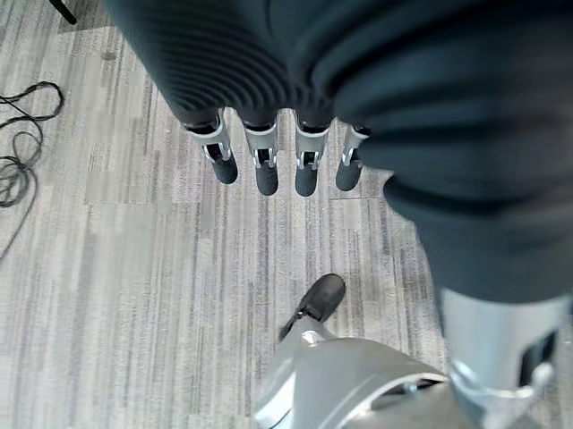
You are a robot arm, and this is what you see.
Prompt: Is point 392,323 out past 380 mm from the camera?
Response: Yes.

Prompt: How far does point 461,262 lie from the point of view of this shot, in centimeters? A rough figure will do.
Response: Point 461,262 sits about 7 cm away.

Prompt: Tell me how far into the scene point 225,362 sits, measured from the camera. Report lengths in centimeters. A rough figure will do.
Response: 57 cm.

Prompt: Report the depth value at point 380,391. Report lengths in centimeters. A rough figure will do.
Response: 14 cm, roughly.

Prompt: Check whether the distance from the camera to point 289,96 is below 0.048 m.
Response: No.

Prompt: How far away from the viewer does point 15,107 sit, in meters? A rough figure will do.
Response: 0.75 m or so.

